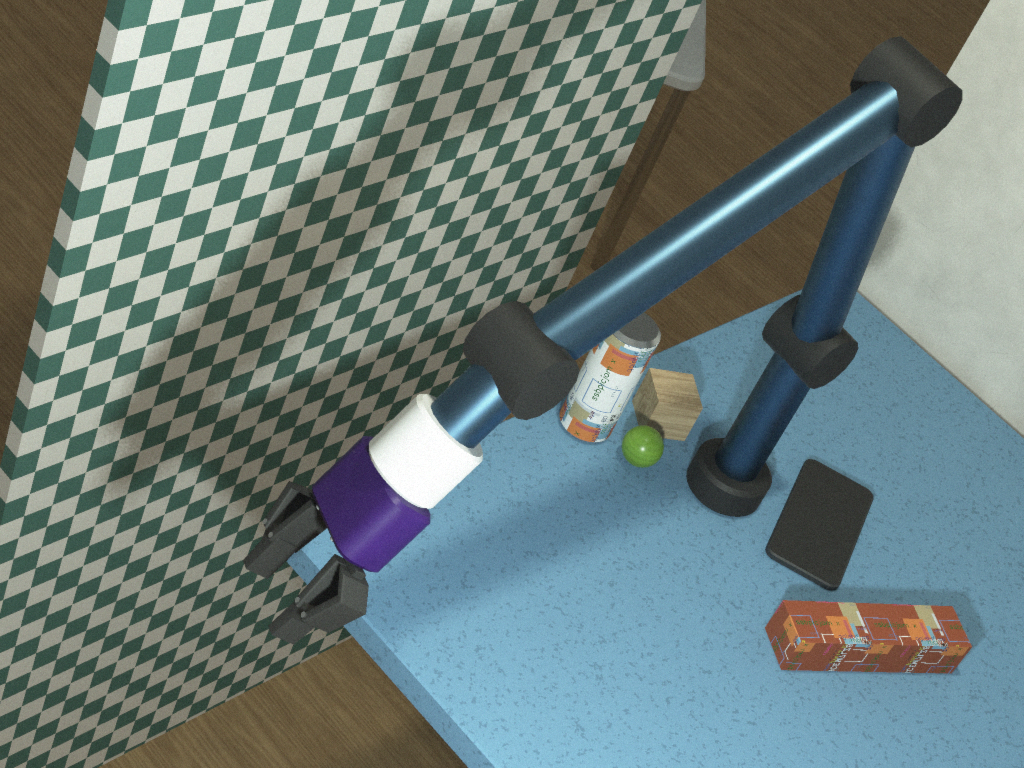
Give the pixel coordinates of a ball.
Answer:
(642,446)

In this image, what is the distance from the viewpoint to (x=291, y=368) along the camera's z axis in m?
2.126

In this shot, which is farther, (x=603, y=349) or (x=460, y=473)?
(x=603, y=349)

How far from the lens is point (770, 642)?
1703mm

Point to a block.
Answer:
[668,403]

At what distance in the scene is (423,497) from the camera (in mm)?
1377

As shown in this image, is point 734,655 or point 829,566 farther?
point 829,566

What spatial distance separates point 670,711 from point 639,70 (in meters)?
0.873

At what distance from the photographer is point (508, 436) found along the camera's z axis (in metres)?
1.783

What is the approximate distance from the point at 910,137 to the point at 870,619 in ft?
1.536

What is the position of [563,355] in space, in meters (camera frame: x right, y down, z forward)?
(0.036, -0.020, 1.347)

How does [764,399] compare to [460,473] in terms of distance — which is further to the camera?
[764,399]

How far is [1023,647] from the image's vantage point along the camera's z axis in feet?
5.946

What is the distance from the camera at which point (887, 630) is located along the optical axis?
170.4 cm

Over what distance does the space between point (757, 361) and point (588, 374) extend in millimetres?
292

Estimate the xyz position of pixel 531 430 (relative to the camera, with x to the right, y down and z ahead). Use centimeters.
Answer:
(1.8, 4.4, 180.0)

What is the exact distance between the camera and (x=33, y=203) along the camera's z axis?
3250 mm

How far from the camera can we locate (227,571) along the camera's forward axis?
236.8cm

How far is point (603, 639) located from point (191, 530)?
742mm
